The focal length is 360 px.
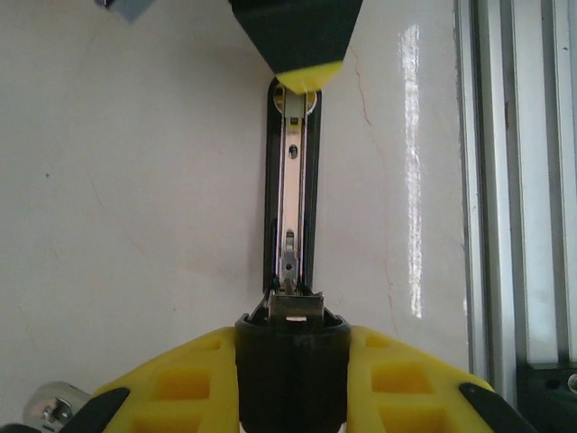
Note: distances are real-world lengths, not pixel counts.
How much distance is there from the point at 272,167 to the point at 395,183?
8.5cm

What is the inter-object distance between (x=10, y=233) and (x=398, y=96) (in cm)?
28.0

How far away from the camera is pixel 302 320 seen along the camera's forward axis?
8.4cm

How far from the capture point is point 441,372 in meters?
0.066

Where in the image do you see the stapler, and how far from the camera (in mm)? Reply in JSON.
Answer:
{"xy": [292, 185], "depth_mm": 226}

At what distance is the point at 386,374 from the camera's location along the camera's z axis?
2.76 inches

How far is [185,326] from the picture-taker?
0.238 m

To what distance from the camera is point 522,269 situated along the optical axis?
24.6cm

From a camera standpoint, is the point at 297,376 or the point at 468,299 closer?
the point at 297,376

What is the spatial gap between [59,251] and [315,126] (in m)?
0.192

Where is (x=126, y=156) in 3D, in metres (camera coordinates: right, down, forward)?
(-0.110, -0.040, 0.239)

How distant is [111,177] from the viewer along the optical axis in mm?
239

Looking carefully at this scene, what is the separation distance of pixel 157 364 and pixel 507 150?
263 millimetres

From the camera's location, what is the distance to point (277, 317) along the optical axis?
0.084 metres

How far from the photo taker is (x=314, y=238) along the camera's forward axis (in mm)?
240

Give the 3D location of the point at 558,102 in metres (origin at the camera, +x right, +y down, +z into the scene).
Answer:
(0.191, -0.080, 0.249)

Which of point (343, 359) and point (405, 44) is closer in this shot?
point (343, 359)
